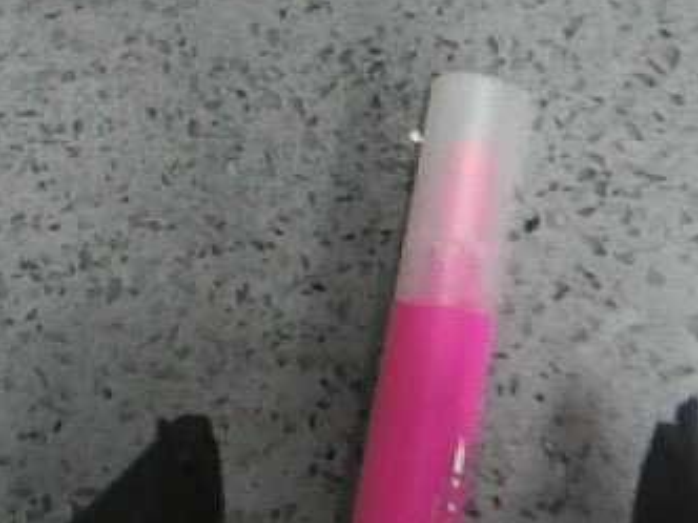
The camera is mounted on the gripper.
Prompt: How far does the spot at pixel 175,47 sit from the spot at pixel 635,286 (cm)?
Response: 8.6 centimeters

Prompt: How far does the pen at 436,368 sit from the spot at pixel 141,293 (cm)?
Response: 5.3 centimeters

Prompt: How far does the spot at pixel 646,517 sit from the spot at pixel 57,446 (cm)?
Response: 10.1 centimeters

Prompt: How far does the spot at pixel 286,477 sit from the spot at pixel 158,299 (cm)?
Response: 3.5 centimeters

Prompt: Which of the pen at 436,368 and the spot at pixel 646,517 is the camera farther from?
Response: the pen at 436,368

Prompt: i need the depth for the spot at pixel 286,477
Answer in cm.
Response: 16.5 centimeters

